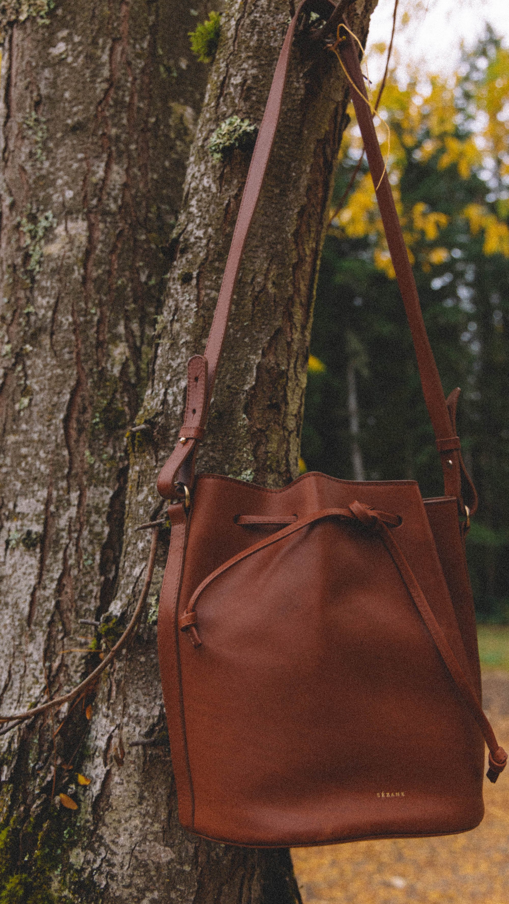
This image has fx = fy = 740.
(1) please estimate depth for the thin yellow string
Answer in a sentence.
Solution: The thin yellow string appears at a camera distance of 64.4 centimetres.
